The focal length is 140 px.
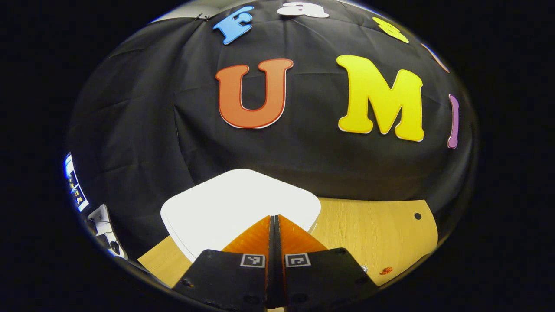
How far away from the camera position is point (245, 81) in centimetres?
41.6

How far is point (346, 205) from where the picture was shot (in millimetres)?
503

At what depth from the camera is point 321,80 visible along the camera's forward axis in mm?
348

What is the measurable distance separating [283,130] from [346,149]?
0.716 feet

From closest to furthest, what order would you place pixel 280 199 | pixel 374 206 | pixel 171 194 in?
pixel 280 199
pixel 374 206
pixel 171 194

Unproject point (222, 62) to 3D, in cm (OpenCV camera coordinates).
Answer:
(-22.5, -45.6, 40.5)

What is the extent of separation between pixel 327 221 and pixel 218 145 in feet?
1.793

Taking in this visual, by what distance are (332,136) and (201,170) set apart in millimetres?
631

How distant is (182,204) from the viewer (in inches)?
7.18

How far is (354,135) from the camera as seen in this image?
38.1 cm

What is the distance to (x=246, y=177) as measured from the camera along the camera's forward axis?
10.16 inches

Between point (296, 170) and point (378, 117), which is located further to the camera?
point (296, 170)

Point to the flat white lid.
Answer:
[225,203]

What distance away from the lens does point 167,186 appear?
560 mm

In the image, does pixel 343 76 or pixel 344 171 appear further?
pixel 344 171

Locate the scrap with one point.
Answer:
(386, 270)

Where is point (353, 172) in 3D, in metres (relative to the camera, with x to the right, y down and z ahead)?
(0.274, 0.051, 0.438)

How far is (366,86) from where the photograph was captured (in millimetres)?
300

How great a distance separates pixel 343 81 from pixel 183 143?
2.451 feet
